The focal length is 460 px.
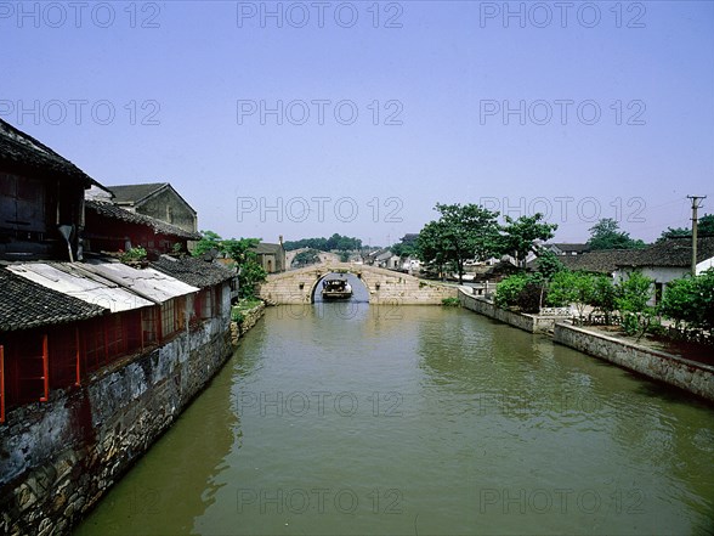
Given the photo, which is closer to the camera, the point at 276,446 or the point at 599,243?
the point at 276,446

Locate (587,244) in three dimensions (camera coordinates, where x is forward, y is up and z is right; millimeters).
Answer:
(71279, 3575, 35837)

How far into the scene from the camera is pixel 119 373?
26.6ft

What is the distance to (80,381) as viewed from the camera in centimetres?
688

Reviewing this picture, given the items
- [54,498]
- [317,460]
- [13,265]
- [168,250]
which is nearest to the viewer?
[54,498]

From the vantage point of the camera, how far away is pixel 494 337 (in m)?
23.3

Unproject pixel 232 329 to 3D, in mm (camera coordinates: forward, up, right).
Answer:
(21047, -2858, -5731)

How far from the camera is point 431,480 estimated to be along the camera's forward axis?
882cm

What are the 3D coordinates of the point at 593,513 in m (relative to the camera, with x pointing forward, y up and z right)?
(7.77, -4.17, 4.01)

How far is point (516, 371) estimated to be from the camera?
16.7 meters

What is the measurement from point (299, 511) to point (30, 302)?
5326 millimetres

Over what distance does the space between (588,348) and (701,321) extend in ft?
19.6

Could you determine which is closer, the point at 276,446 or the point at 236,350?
the point at 276,446

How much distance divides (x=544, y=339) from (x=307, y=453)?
15.9m

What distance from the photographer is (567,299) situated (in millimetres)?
21243

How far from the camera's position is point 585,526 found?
24.2 ft

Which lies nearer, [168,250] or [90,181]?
[90,181]

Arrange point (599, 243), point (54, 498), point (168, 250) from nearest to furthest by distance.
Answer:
point (54, 498) → point (168, 250) → point (599, 243)

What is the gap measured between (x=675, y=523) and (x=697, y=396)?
6706mm

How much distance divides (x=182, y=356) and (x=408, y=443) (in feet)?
20.1

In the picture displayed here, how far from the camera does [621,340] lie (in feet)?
55.6

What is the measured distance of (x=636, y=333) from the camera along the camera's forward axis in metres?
17.8

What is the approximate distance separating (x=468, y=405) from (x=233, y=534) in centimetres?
780
